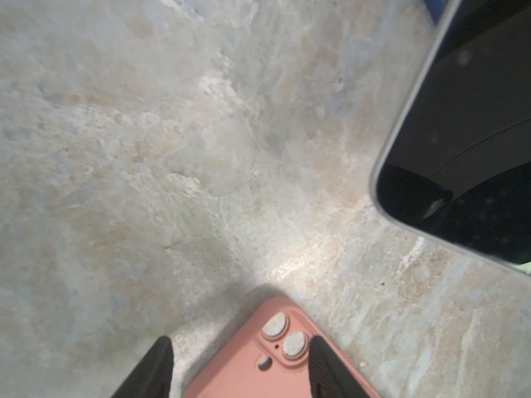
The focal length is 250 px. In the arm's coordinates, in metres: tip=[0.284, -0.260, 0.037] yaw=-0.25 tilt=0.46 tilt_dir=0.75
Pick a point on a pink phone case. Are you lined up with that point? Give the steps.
Pink phone case: at (235, 392)
Where the gripper would land: (223, 315)
Error right in the image ~ 0.007 m
Error up in the image ~ -0.039 m
Image right, in the arm's axes = (cos(yaw), sin(yaw)) = (cos(-0.25), sin(-0.25)) = (0.969, -0.247)
Image up, in the arm's axes = (-sin(yaw), cos(yaw)) = (0.247, 0.969)
Move = error right * image right + error up * image up = 0.007 * (0.969, -0.247) + (-0.039) * (0.247, 0.969) = (-0.003, -0.040) m
Goal = tip + move = (0.284, -0.260) + (-0.003, -0.040) = (0.281, -0.300) m
Length of the move = sqrt((-0.003)**2 + (-0.040)**2) = 0.040 m
Lined up (within 0.02 m)? 0.040 >= 0.02, so no
